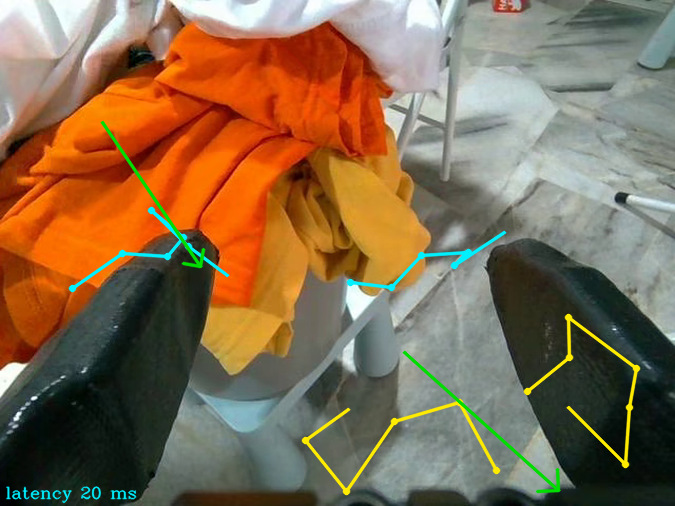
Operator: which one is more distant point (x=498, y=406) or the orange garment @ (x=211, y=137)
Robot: point (x=498, y=406)
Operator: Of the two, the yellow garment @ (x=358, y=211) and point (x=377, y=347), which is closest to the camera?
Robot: yellow garment @ (x=358, y=211)
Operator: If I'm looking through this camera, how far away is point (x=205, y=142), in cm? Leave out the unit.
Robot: 25.3
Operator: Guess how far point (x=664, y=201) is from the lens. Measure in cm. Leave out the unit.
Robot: 108.4
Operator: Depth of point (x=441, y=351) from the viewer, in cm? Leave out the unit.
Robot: 85.2
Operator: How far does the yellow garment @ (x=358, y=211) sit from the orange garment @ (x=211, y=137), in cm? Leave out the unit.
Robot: 9.8
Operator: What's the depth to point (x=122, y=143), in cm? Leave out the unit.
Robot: 23.2
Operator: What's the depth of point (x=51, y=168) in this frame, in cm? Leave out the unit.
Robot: 23.6
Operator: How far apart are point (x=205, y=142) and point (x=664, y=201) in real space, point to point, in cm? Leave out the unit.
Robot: 123.7
